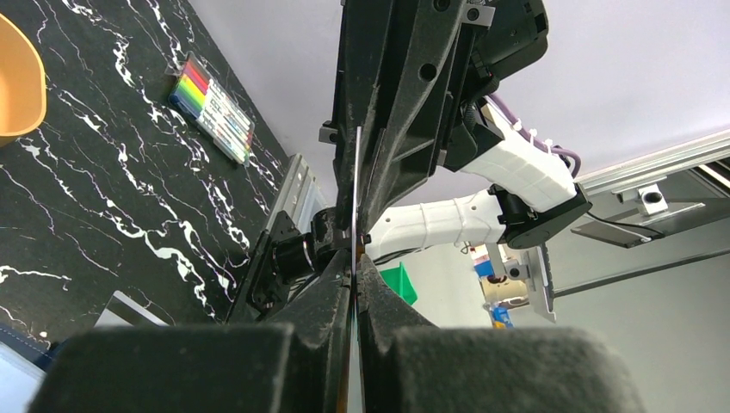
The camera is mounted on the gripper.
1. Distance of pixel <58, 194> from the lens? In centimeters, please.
29.6
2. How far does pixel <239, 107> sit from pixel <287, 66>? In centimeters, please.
13.7
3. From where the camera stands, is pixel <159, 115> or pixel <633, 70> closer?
pixel <159, 115>
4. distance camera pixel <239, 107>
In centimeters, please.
59.5
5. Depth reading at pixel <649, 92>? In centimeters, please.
67.1
